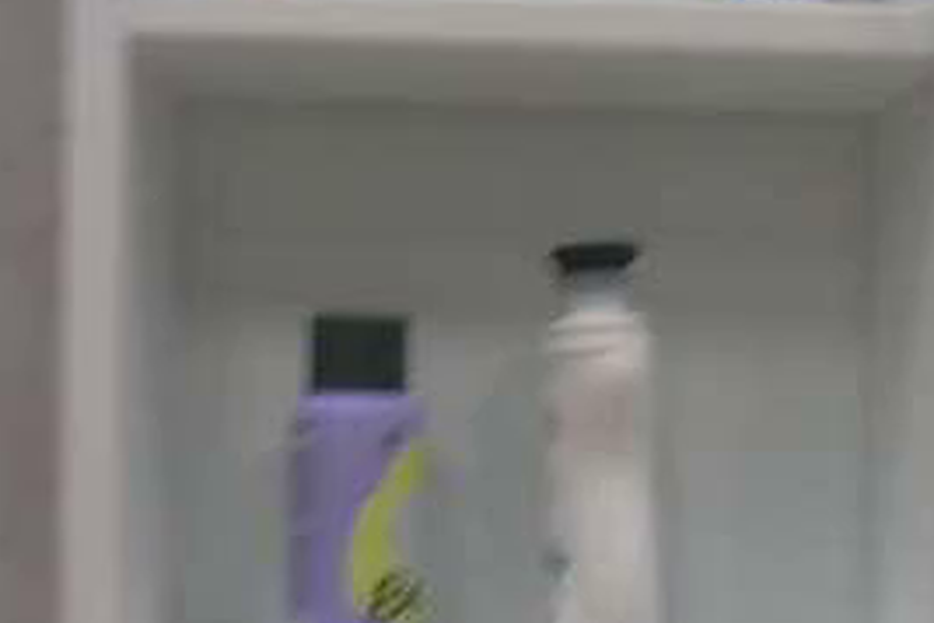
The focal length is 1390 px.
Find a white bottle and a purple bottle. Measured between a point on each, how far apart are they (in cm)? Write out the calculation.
White bottle: pixel (603, 533), depth ≈ 47.4 cm
Purple bottle: pixel (355, 449), depth ≈ 45.9 cm
Offset in the image plane ≈ 8.8 cm
Depth offset = 47.4 - 45.9 = 1.5 cm
Straight-line distance = √(offset in the image plane² + depth offset²) = √(8.8² + 1.5²) = 8.9 cm
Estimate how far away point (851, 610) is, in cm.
54.7
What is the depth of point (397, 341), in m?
0.466
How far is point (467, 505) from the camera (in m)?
0.542
